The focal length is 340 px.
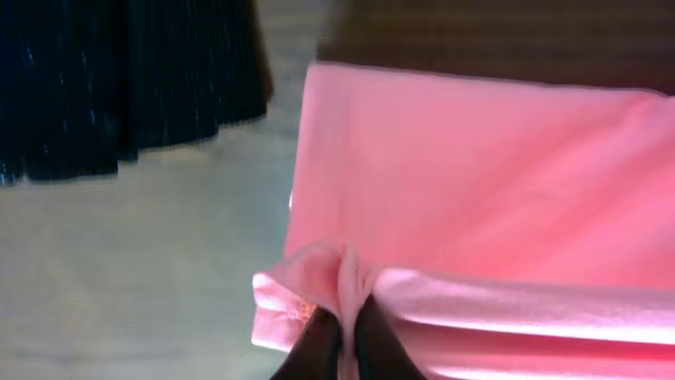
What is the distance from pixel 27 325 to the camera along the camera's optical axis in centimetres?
30.8

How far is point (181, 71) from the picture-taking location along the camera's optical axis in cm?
17.3

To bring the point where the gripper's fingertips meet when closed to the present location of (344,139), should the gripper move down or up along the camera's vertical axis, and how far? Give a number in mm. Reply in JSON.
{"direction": "up", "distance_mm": 58}

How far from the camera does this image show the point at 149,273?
0.255 meters

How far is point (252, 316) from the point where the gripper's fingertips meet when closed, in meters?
0.190

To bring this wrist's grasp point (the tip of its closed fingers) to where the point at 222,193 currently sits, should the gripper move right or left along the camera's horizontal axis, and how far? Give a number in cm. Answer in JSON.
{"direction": "left", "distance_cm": 7.3}

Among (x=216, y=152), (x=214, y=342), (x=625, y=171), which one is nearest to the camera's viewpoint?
(x=625, y=171)

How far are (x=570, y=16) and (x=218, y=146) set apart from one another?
0.183 m

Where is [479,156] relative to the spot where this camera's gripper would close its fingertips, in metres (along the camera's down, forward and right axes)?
(-0.050, 0.068, 0.067)

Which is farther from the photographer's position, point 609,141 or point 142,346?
point 142,346

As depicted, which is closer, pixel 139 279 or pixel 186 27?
pixel 186 27

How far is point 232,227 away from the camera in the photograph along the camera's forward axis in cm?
22.4

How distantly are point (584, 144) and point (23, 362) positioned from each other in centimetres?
50.3

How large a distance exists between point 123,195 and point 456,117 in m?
0.210

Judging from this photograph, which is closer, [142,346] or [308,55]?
[308,55]

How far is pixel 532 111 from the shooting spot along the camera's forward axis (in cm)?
16.0

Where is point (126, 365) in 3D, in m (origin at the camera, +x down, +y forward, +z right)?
(0.164, 0.318, -0.201)

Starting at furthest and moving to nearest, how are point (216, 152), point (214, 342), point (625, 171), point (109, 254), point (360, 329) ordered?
point (214, 342)
point (109, 254)
point (216, 152)
point (625, 171)
point (360, 329)

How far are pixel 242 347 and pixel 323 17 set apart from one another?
255 mm

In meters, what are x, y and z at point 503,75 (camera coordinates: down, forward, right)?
(-0.054, 0.159, 0.076)

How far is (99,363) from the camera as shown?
12.71 inches

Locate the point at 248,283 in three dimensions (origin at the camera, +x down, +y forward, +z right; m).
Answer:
(0.067, 0.246, -0.066)

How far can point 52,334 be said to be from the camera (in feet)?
1.015

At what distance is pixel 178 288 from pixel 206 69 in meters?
0.169

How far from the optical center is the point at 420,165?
0.538 ft

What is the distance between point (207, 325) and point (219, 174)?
141 mm

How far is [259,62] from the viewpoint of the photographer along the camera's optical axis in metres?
0.172
